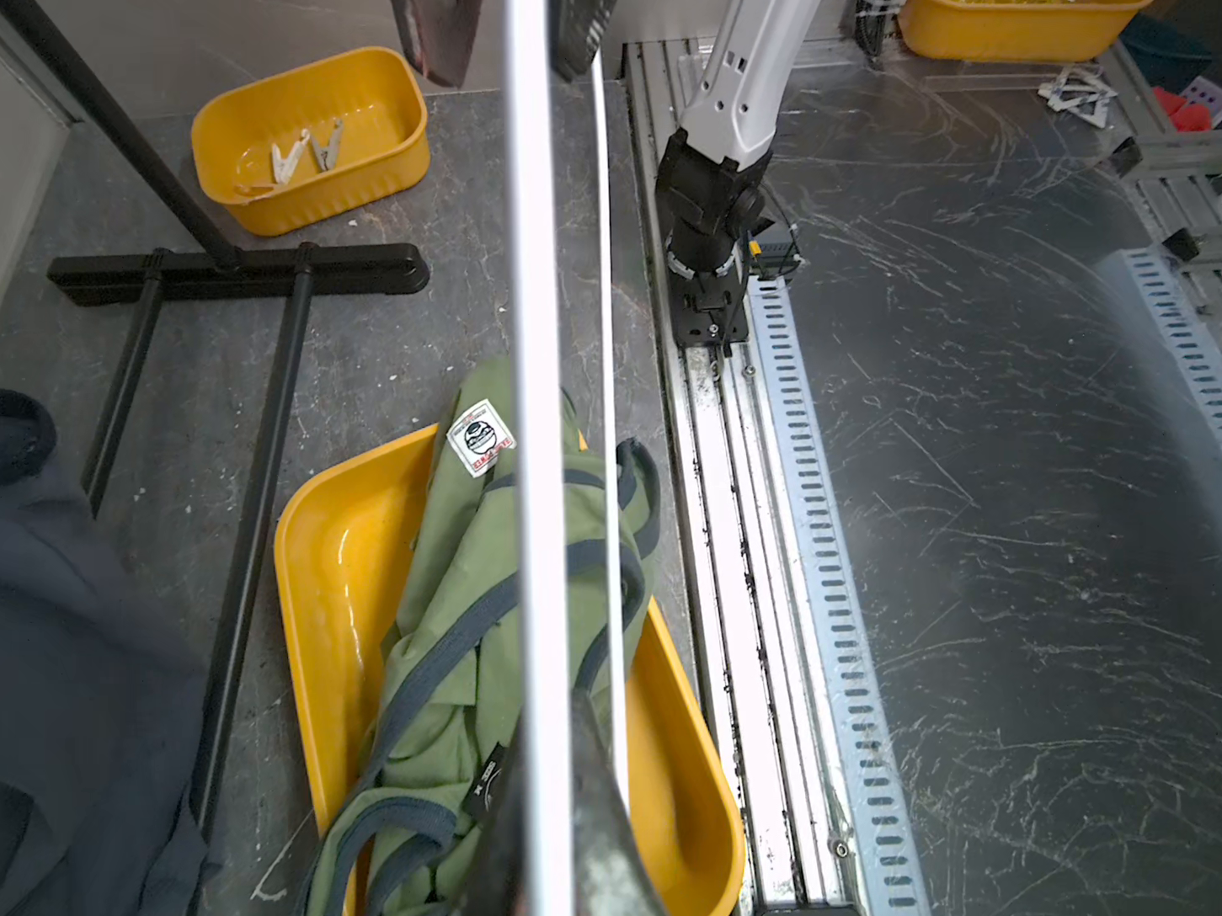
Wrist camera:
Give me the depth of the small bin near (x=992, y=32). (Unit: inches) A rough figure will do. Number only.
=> 25
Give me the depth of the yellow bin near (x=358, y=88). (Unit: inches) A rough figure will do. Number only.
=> 27
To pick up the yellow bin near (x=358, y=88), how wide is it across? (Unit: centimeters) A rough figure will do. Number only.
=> 18
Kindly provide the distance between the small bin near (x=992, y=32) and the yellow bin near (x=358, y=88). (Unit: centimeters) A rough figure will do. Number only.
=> 74
